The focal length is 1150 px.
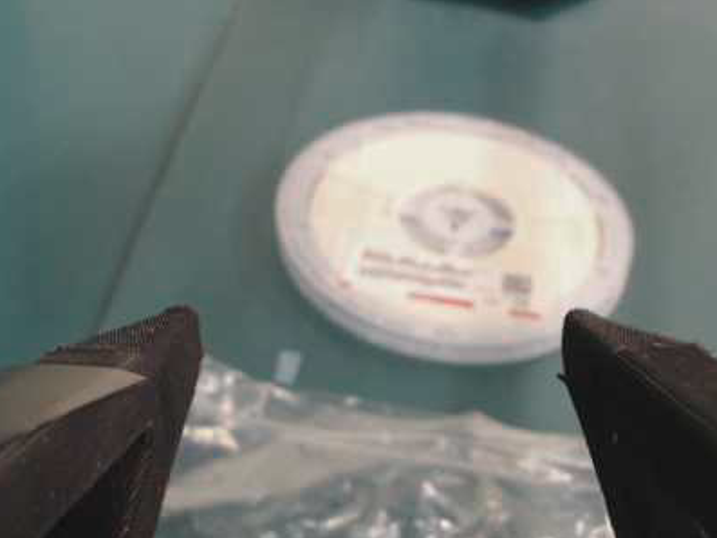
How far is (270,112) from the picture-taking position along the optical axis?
58.4 centimetres

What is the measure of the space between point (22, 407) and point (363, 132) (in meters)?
0.48

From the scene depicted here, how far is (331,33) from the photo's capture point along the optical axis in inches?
25.20

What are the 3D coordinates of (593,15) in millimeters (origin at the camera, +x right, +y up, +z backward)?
(139, 150, -674)

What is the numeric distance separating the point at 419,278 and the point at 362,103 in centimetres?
13.3

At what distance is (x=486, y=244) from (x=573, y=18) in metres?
0.21

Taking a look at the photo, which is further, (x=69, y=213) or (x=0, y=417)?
(x=69, y=213)

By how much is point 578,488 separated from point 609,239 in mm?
144

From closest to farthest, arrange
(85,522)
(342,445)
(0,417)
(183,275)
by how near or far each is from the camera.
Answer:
(0,417)
(85,522)
(342,445)
(183,275)

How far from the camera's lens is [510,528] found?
411 mm

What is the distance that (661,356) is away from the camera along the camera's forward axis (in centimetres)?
12.4

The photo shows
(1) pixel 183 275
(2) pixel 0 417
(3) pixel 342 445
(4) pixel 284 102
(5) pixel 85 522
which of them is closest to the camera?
(2) pixel 0 417

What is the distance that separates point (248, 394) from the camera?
45.0 cm

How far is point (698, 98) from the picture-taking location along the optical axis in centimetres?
62.0

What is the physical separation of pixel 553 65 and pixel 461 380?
0.787 ft

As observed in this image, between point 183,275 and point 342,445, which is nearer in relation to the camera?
point 342,445

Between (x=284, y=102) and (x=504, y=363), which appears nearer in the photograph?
(x=504, y=363)

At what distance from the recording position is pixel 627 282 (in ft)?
1.68

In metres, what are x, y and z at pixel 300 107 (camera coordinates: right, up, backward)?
(-0.029, 0.082, -0.588)

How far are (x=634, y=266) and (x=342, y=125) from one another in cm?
16.3

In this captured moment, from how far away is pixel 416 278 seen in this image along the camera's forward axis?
0.50 m

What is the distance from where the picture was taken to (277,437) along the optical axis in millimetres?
435

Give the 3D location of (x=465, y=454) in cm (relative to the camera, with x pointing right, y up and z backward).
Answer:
(4.0, -7.0, -43.4)
